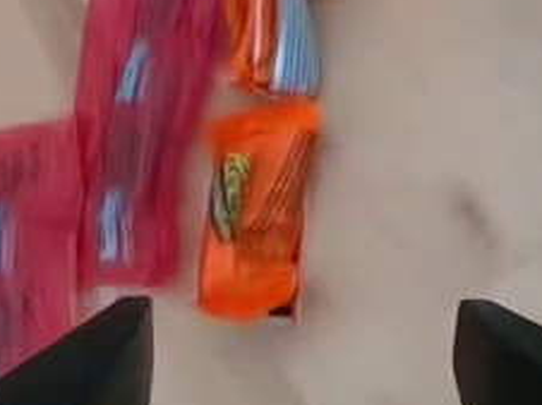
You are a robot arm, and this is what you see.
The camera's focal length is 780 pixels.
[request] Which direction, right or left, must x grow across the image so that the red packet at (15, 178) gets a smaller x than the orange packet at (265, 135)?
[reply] Right
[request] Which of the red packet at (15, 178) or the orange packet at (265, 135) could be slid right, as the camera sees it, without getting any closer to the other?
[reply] The orange packet
